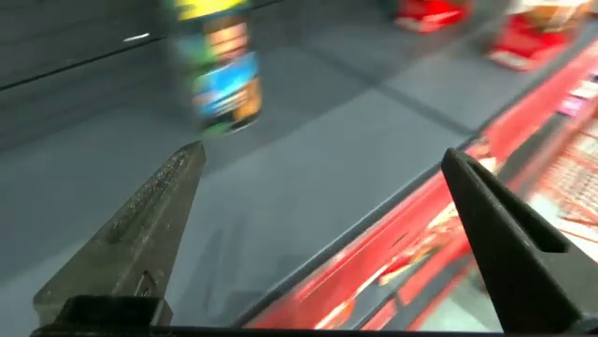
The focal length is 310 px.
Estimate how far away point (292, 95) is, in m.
0.376
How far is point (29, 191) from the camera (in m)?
0.292
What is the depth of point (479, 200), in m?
0.099
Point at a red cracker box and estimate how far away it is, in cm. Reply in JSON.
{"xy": [424, 15], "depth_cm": 47.2}
